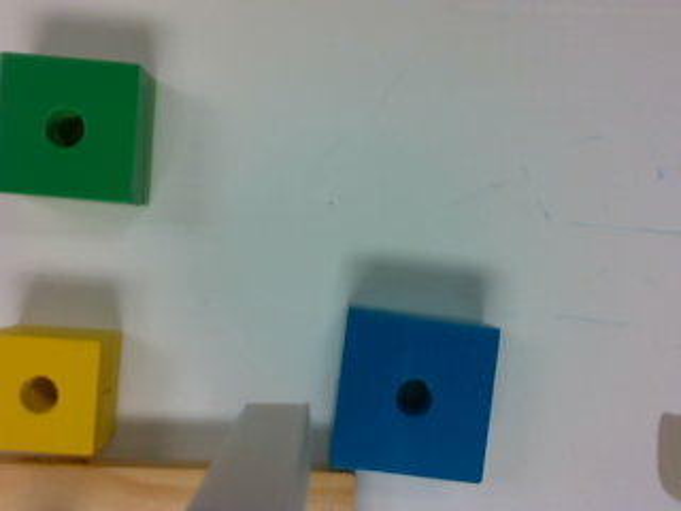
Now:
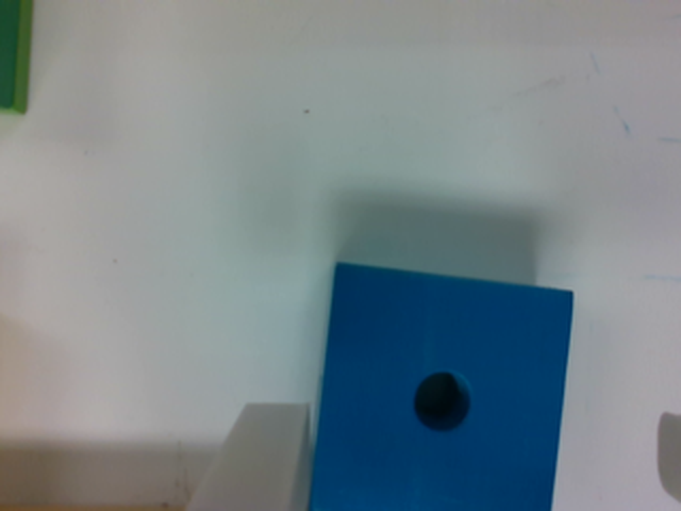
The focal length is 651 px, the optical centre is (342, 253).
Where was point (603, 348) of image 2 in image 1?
[528, 363]
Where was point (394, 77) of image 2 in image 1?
[390, 180]
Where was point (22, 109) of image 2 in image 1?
[146, 203]
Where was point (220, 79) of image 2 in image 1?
[274, 182]
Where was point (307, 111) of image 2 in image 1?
[331, 203]
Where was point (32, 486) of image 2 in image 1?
[149, 446]
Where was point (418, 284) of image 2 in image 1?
[400, 322]
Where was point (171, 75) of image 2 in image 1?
[243, 179]
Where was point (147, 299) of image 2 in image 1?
[225, 325]
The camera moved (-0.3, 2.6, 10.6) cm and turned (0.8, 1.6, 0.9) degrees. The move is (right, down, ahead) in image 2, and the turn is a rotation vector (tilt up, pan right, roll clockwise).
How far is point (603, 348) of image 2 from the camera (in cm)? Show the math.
In image 1: (528, 363)
Lens distortion: small
With the camera's turn undone = (528, 363) rotated by (-0.8, -1.6, -0.9) degrees = (511, 369)
Disparity in x = 511 − 603 = -92 px
Pixels from centre = 511 − 342 = 169 px
Depth = (focal length × move right − pixels from centre × move ahead) ÷ disparity = (651 × (-0.3) − 169 × 10.6) ÷ (-92) = (-195.3 − 1791.4) ÷ (-92) = -1986.7 ÷ (-92) = 21.6 cm
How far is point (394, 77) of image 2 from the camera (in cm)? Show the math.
In image 1: (390, 180)
Lens distortion: small
With the camera's turn undone = (390, 180) rotated by (-0.8, -1.6, -0.9) degrees = (371, 189)
Disparity in y = 189 − 77 = 112 px
Pixels from centre = 189 − 253 = -64 px
Depth = (focal length × move down − pixels from centre × move ahead) ÷ disparity = (651 × 2.6 − (-64) × 10.6) ÷ 112 = (1692.6 − (-678.4)) ÷ 112 = 2371 ÷ 112 = 21.2 cm
